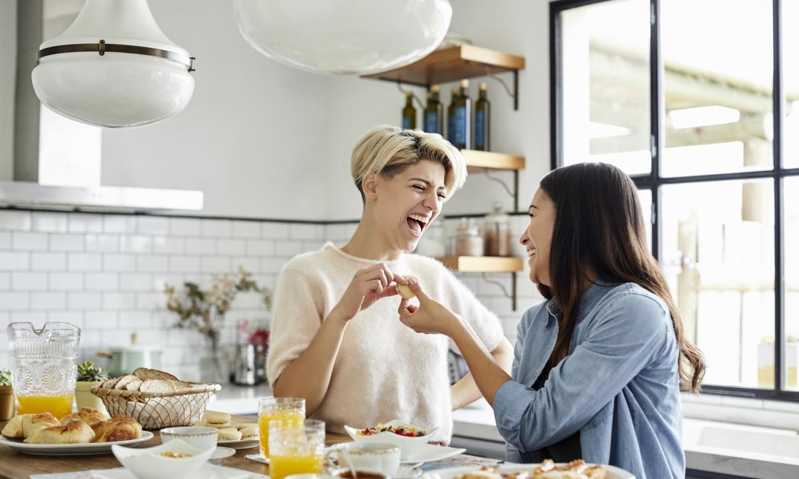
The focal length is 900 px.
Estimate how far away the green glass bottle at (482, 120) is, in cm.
439.1
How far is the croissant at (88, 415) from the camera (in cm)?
213.1
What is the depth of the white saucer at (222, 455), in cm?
192.0
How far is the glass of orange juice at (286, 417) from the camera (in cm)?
175.3
